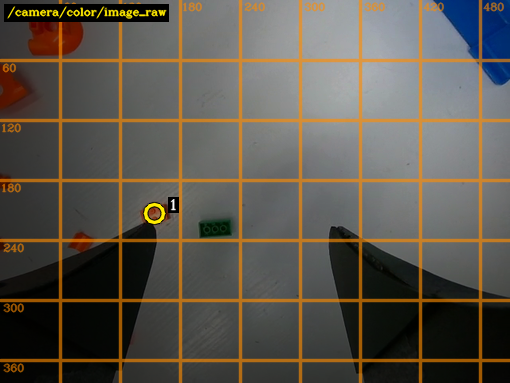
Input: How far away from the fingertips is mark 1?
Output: 18.3 cm
